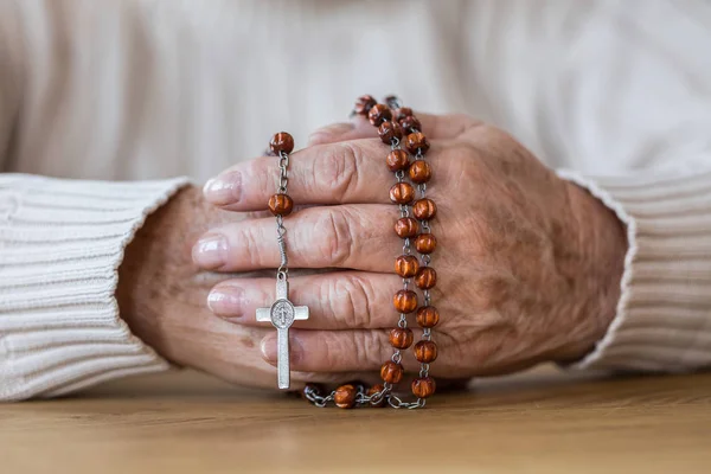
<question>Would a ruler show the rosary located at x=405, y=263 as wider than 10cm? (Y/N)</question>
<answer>N</answer>
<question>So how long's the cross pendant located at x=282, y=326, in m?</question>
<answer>0.038m</answer>
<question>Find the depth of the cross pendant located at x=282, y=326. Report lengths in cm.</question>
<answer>41.7cm</answer>
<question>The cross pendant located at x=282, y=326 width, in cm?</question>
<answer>1.7cm</answer>
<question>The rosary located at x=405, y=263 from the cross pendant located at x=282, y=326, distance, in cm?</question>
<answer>4.7cm</answer>
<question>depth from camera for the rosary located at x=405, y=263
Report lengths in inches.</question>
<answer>16.5in</answer>
